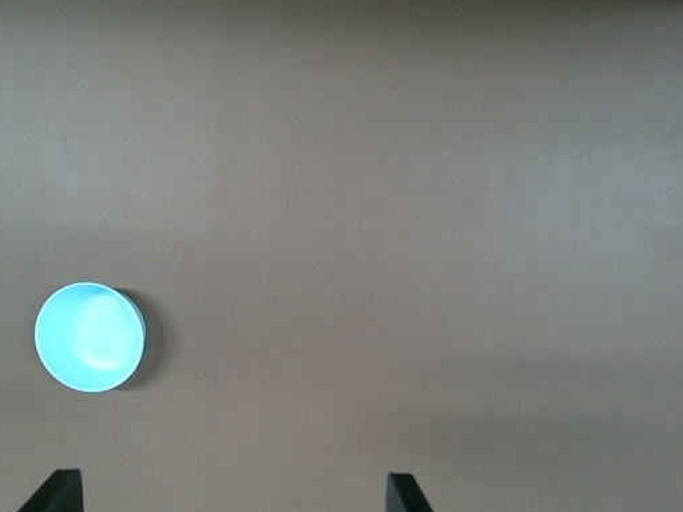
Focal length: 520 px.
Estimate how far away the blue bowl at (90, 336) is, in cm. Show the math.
True size ≈ 12.0 cm
Edges: (89, 282), (89, 392)
Size in pixels = 392 - 282 = 110 px
Distance = focal length × true size / size in pixels = 520 × 12.0 / 110 = 56.7 cm
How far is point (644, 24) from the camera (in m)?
0.52
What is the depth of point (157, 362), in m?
0.59
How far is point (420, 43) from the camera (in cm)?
53.7
